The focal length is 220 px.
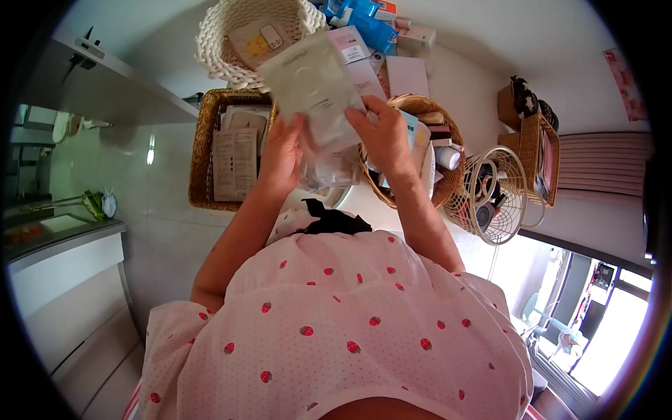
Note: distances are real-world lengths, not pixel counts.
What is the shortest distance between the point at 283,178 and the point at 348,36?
1.218ft

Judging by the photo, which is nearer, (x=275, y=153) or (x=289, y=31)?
(x=275, y=153)

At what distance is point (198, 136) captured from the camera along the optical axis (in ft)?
1.21

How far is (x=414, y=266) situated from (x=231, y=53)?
0.61 metres

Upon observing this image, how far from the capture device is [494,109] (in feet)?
1.65

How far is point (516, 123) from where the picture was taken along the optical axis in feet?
1.52

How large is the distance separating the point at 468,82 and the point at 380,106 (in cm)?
51.1

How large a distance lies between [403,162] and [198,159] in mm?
402

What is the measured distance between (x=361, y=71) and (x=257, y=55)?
0.25 m

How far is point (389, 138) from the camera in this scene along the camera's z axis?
0.780 feet

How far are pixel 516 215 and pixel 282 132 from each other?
1.909 feet

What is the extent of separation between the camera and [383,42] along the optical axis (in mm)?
378

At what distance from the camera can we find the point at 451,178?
17.23 inches

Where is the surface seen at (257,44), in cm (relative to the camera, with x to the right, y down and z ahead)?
(-17.9, -39.1, 38.1)

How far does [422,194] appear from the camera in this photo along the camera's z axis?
0.26 metres

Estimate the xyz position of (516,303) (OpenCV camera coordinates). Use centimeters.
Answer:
(275.9, 143.0, 208.2)

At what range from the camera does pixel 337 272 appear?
22.7cm

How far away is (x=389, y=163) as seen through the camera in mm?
247

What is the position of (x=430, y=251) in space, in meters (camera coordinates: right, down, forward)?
(0.134, 0.059, 0.267)
